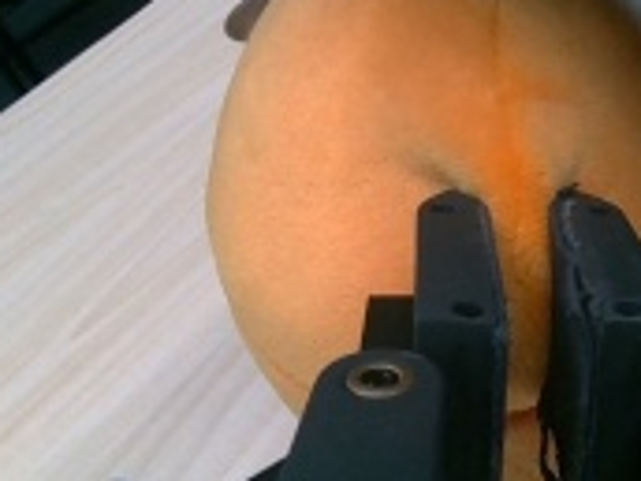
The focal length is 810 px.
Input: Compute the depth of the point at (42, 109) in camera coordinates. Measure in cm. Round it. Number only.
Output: 42
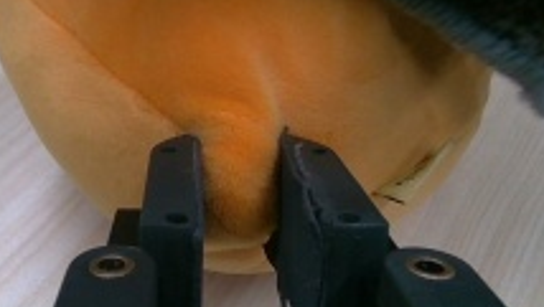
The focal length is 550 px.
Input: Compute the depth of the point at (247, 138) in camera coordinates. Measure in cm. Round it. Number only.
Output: 10
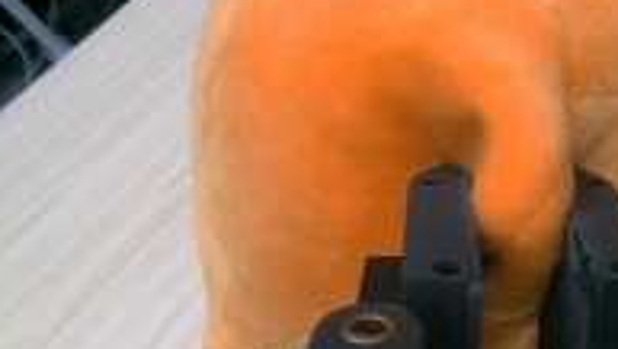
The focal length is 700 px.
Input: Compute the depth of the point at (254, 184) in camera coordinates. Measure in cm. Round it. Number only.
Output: 13
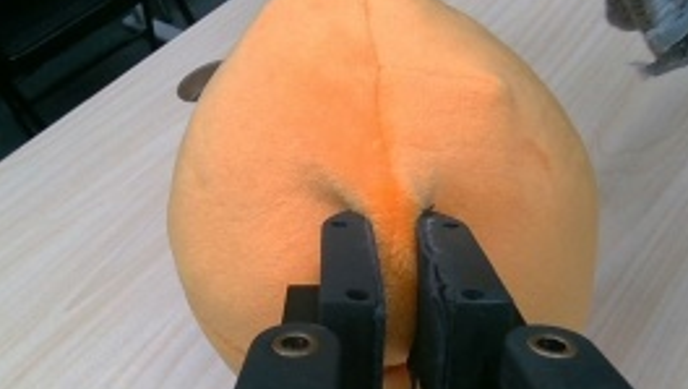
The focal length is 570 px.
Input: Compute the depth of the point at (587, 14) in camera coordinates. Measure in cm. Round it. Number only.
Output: 35
